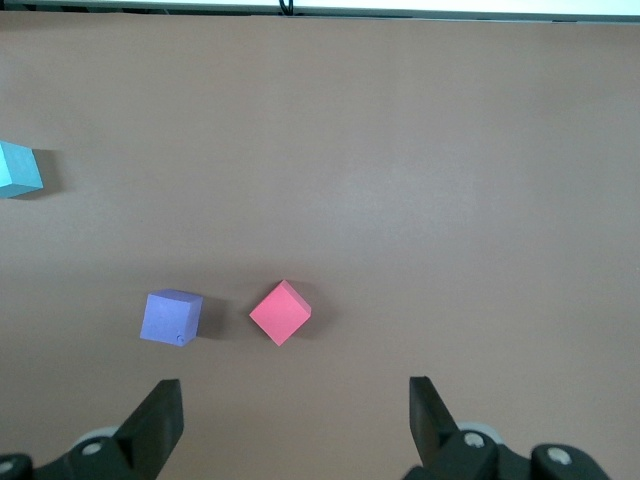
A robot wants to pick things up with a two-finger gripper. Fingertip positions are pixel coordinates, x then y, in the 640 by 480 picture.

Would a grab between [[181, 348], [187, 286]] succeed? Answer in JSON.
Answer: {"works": true}

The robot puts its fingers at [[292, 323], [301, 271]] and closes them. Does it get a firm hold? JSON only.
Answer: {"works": false, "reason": "finger_hits_object"}

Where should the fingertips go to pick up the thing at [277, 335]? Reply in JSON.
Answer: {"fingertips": [[251, 301], [313, 317]]}

